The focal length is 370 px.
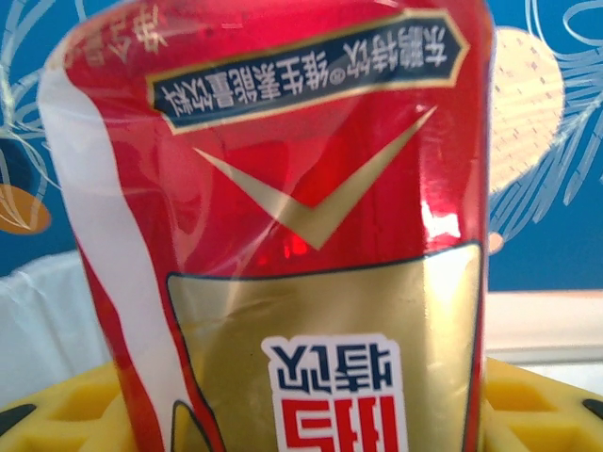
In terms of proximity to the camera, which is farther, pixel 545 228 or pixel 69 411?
pixel 545 228

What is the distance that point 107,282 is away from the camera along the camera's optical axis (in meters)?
0.063

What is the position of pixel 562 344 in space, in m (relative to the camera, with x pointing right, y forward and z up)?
(0.415, 0.584, -0.189)

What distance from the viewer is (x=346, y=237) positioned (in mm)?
57

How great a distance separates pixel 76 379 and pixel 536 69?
37.2 centimetres

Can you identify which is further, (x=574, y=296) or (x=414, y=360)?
(x=574, y=296)

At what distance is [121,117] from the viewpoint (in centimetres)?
6.1

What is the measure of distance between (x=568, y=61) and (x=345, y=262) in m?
0.357

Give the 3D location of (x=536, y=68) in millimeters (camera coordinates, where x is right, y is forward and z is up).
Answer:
(195, 305, 131)

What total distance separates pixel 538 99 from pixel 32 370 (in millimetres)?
481

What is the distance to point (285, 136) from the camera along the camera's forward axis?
58mm

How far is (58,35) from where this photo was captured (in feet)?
0.862

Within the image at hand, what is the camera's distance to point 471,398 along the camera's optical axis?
59mm

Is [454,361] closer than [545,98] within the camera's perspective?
Yes

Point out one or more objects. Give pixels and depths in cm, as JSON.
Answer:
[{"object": "white bag liner", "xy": [38, 320], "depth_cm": 28.1}]

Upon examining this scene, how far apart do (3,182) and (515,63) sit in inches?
17.94

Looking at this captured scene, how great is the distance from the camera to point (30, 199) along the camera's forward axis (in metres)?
0.343

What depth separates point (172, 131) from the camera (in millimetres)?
60
